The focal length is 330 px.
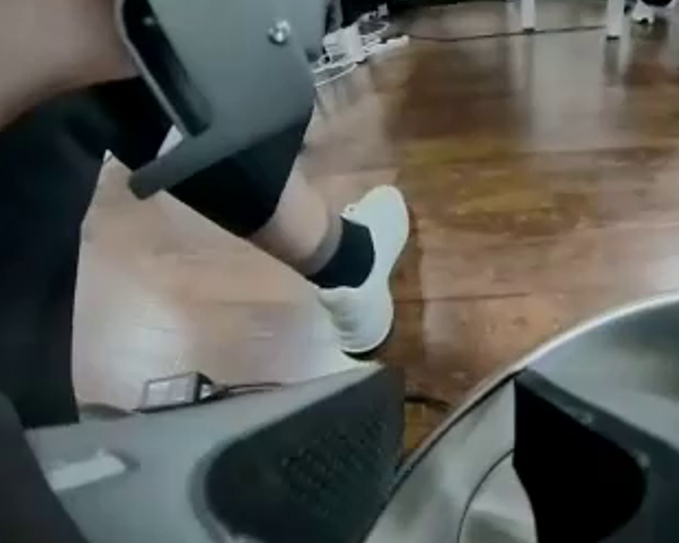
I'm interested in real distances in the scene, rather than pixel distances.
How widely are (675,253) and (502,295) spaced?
272 millimetres

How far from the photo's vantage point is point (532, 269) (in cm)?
41.3

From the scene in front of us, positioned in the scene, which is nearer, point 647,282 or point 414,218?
point 647,282

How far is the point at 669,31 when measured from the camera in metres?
0.70

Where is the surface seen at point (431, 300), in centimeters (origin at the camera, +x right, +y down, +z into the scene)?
(12.6, 4.3, 45.8)

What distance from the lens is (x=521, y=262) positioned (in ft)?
1.40

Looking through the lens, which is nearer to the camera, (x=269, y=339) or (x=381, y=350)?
(x=381, y=350)

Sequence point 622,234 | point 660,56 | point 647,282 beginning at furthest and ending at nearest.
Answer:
1. point 660,56
2. point 622,234
3. point 647,282

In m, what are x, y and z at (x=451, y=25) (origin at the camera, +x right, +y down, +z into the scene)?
(0.487, -1.241, 1.324)

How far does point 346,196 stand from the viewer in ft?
2.25

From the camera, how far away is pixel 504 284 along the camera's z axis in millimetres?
420

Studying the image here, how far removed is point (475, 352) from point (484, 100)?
695 millimetres

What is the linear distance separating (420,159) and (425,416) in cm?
51.4

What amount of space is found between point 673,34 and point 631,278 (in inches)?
56.02

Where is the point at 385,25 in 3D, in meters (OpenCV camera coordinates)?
(0.177, -1.425, 1.627)

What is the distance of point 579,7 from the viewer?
111.7 cm

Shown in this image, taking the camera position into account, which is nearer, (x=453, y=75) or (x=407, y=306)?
(x=407, y=306)

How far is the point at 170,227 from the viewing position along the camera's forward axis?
88.9cm

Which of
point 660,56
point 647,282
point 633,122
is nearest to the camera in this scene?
point 647,282

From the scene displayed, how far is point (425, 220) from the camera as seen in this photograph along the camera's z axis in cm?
55.6

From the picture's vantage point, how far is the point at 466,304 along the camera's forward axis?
0.43m

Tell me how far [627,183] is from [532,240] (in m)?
0.23

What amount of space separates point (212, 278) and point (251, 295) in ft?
0.41
